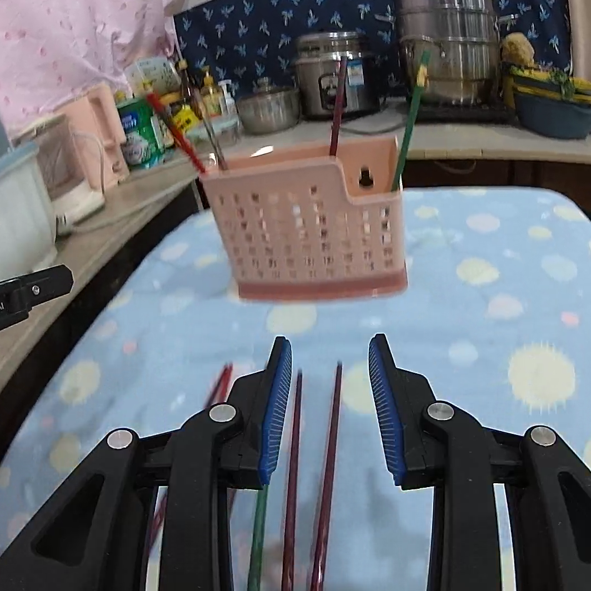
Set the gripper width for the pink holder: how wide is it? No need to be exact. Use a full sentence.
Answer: To fit around the pink holder, the fingers should spread 18 cm.
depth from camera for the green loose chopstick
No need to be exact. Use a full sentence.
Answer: The camera sees the green loose chopstick at a depth of 16 cm.
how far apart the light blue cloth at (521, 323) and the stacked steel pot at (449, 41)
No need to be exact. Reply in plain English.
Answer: Straight-line distance, the light blue cloth to the stacked steel pot: 70 cm.
